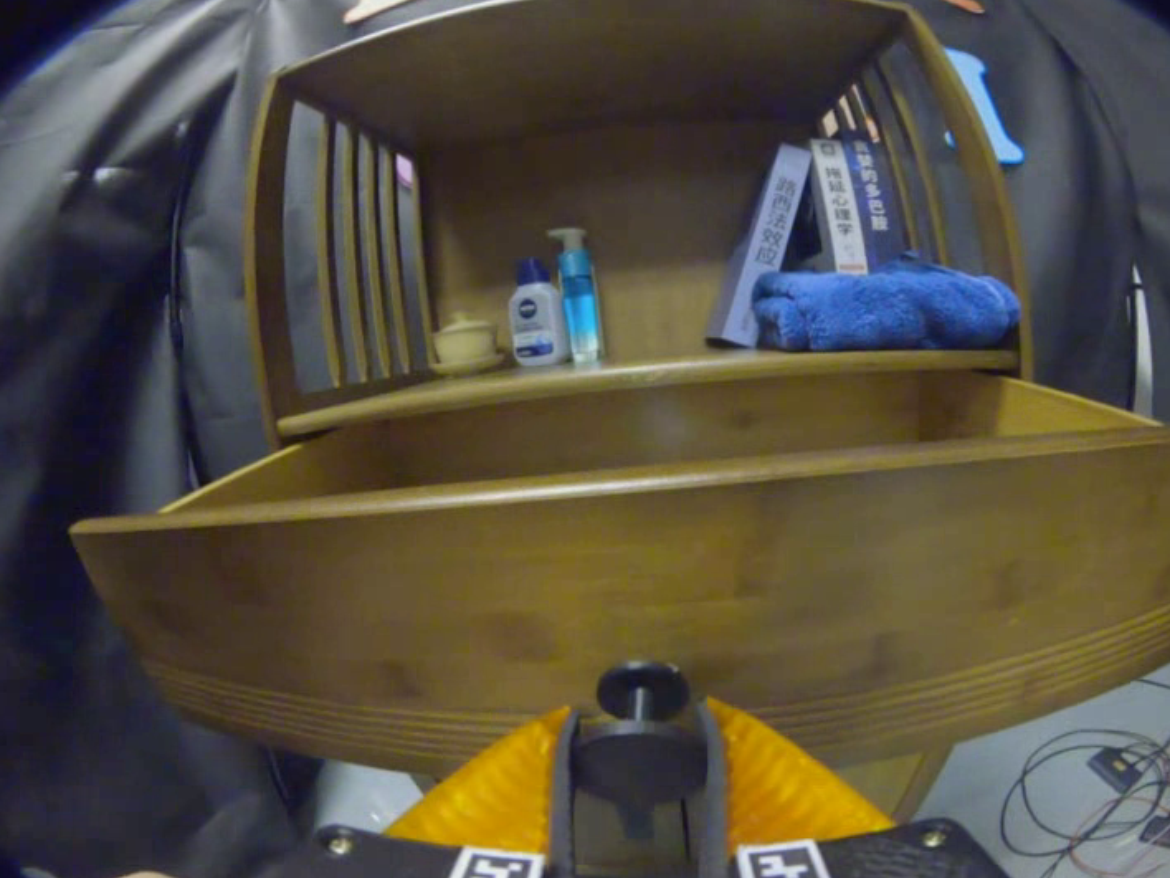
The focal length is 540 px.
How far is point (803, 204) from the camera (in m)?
0.466
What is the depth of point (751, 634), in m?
0.156
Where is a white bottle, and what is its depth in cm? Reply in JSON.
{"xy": [536, 301], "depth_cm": 55.2}
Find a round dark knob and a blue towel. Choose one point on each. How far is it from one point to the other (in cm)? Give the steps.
Round dark knob: pixel (638, 685), depth ≈ 15.3 cm
Blue towel: pixel (911, 305), depth ≈ 28.8 cm
Difference across the image ≈ 26.6 cm
Depth difference = 28.8 - 15.3 = 13.5 cm
Distance = √(difference across the image² + depth difference²) = √(26.6² + 13.5²) = 29.8 cm
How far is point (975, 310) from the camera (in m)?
0.281
